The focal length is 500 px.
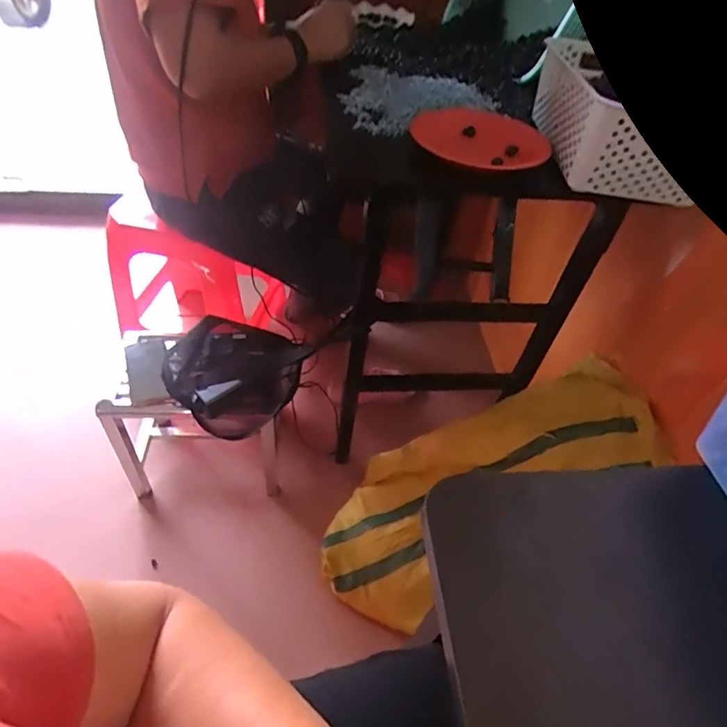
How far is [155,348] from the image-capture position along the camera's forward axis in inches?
39.68

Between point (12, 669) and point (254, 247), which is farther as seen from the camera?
point (254, 247)

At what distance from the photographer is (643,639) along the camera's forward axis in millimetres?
323

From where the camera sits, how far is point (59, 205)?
5.694 ft

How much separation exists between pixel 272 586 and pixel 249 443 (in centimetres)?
32.5

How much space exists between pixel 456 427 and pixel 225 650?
0.837m

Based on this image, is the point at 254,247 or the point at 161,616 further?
the point at 254,247

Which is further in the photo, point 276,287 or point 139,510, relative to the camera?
point 276,287

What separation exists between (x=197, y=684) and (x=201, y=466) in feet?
3.168

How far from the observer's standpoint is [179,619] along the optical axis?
0.298 metres

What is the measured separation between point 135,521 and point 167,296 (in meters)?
0.650

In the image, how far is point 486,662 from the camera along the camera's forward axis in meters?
0.281

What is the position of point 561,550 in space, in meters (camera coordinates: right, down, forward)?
(0.136, 0.128, 0.341)

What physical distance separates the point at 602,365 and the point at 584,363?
0.109 ft

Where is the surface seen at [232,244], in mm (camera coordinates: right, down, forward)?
(-325, -295, 1229)

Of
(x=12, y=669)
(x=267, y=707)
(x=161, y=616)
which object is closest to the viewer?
(x=12, y=669)

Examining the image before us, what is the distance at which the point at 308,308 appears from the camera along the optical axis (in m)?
1.365

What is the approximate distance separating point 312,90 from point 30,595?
107.1cm

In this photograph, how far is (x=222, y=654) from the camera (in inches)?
10.96

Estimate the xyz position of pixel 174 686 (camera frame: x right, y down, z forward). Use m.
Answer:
(-0.101, 0.172, 0.265)

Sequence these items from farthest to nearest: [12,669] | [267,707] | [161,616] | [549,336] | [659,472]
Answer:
[549,336]
[659,472]
[161,616]
[267,707]
[12,669]

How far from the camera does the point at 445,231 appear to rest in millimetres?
825

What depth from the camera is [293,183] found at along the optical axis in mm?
1247
